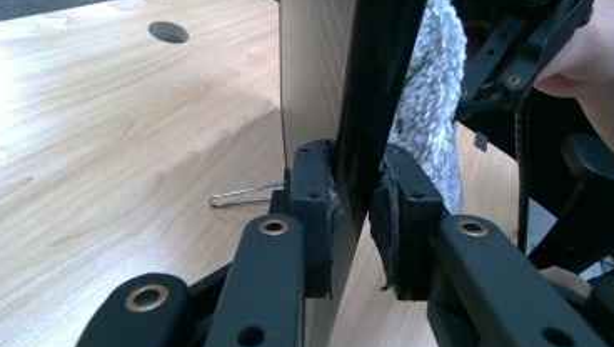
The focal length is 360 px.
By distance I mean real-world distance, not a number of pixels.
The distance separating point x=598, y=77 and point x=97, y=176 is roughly 36.4 cm.
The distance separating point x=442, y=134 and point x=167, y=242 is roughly 23.3 cm.
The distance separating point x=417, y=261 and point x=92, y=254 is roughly 25.5 cm.
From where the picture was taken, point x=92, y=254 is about 26.1 cm away.
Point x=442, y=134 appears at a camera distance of 13.1 cm.
